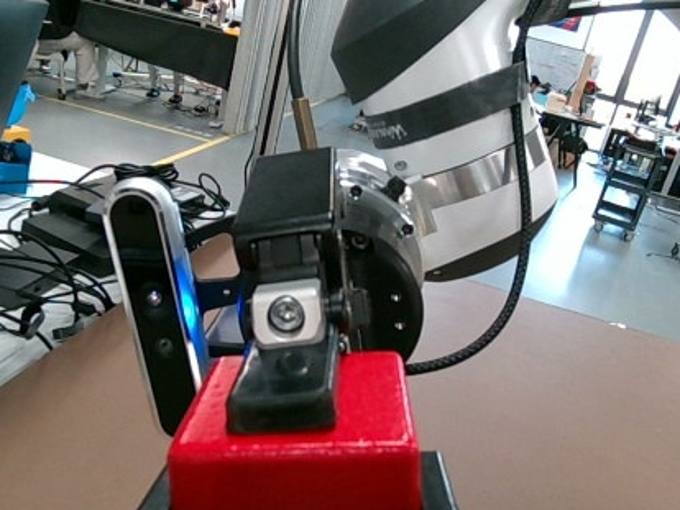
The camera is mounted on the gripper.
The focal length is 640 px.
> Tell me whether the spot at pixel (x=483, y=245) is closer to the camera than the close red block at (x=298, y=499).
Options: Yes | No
No
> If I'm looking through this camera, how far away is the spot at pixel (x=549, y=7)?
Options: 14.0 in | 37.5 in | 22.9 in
14.0 in
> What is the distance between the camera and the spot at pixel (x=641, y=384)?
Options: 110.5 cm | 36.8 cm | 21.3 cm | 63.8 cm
110.5 cm
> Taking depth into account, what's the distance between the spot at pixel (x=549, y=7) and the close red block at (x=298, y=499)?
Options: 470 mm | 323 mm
323 mm
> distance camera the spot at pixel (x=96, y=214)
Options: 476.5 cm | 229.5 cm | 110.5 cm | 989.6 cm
110.5 cm
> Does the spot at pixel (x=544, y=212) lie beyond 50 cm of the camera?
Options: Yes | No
No
